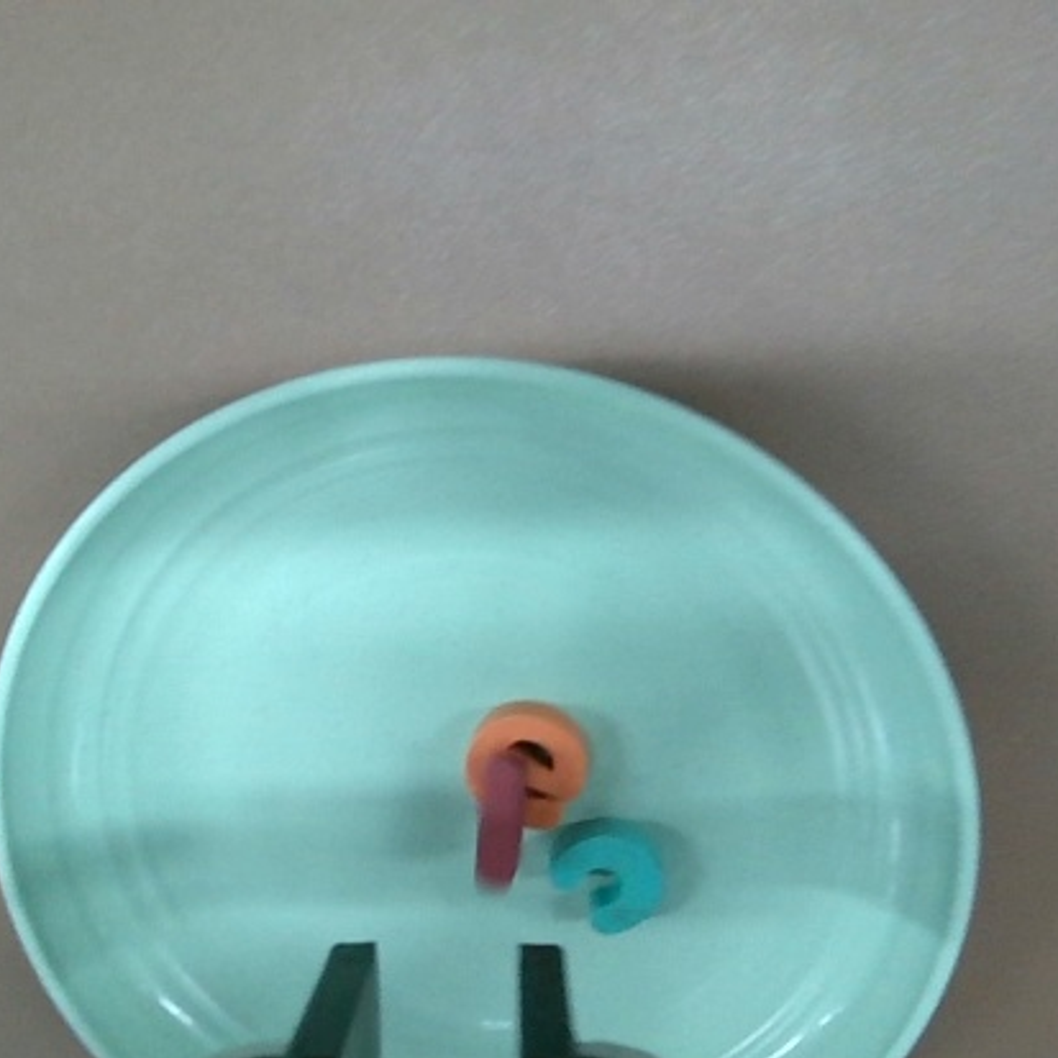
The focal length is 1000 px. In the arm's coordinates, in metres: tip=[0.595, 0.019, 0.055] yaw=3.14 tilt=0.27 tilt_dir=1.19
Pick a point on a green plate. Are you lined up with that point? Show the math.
Green plate: pixel (193, 644)
Spot straight below the gripper: (473, 866)
Offset right in the picture ~ -0.059 m
Offset up in the picture ~ 0.042 m
Picture right, in the arm's axes = (cos(yaw), sin(yaw)) = (cos(3.14), sin(3.14)) = (-1.000, 0.002)
Picture up, in the arm's axes = (-sin(yaw), cos(yaw)) = (-0.002, -1.000)
Move = offset right * picture right + offset up * picture up = -0.059 * (-1.000, 0.002) + 0.042 * (-0.002, -1.000) = (0.059, -0.042) m
New position = tip + move = (0.595, 0.019) + (0.059, -0.042) = (0.654, -0.023) m
Length of the move = sqrt(0.059**2 + (-0.042)**2) = 0.072 m
Lined up (within 0.02 m)? 0.072 >= 0.02, so no
